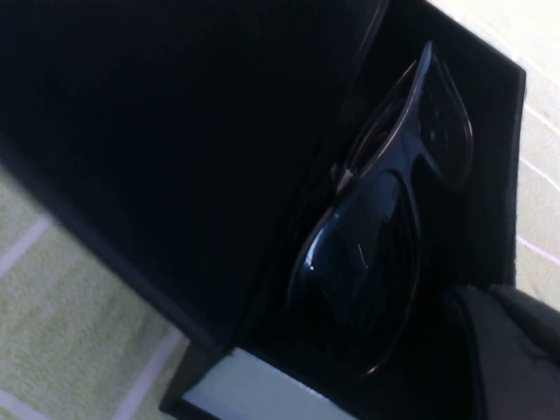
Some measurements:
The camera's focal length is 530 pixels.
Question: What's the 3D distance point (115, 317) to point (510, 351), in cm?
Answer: Just about 8.1 cm.

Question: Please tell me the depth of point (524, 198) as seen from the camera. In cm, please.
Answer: 22.3 cm, roughly.

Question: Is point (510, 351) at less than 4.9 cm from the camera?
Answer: No

